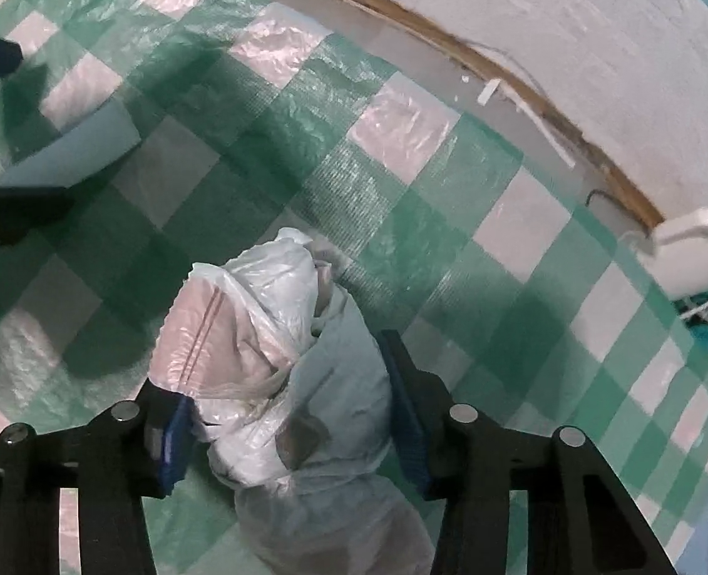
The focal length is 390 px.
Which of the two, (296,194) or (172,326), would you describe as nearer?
(172,326)

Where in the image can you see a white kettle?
(698, 250)

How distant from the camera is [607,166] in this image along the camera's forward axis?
24.95 inches

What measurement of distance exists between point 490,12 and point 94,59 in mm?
632

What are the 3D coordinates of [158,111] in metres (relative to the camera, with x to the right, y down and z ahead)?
(-0.074, -0.067, 0.124)

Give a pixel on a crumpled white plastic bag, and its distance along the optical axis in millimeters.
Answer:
(292, 381), 86 millimeters

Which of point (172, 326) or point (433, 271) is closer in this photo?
point (172, 326)

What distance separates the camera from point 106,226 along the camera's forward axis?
0.119 m

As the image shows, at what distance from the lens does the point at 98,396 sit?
0.113 m

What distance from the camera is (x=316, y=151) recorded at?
0.432ft

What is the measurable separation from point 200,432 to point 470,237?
0.110 meters

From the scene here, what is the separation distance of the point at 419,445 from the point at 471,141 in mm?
108

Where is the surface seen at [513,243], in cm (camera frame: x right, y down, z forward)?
(6.2, -1.5, 14.0)

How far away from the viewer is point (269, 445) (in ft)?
0.275

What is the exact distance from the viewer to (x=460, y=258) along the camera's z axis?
0.454ft

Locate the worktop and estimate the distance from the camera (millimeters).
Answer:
[436, 188], 136 millimeters

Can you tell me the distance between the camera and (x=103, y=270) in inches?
4.66

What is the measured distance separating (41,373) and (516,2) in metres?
0.712

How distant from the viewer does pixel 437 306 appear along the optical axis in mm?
138

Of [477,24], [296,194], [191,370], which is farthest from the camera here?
[477,24]
